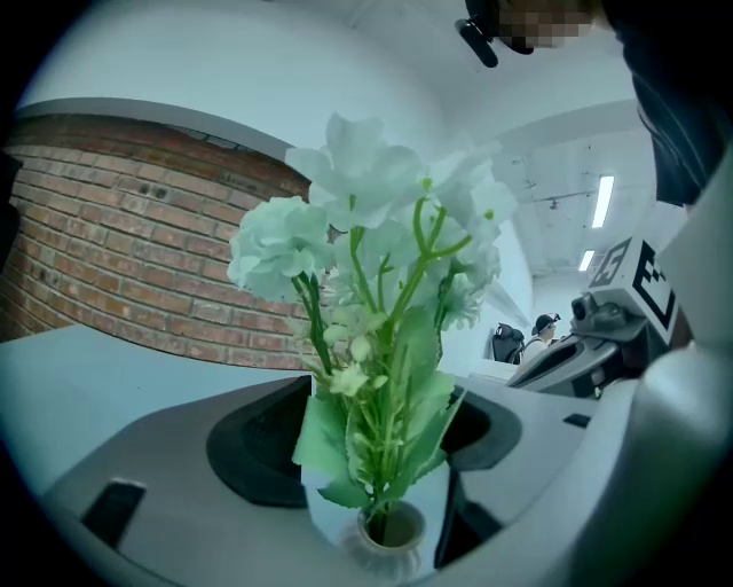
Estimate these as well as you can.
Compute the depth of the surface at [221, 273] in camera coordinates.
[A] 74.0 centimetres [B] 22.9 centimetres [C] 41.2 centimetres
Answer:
C
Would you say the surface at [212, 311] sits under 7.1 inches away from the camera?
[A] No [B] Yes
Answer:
A
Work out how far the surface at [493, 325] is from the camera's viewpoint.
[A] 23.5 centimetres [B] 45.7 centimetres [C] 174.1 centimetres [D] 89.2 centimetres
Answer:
C
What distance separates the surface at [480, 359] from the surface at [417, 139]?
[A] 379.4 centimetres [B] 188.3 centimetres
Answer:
B
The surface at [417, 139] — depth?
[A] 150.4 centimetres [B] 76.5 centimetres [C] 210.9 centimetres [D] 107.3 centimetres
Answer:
B
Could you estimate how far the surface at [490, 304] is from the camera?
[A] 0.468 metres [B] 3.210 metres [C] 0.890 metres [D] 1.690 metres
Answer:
D
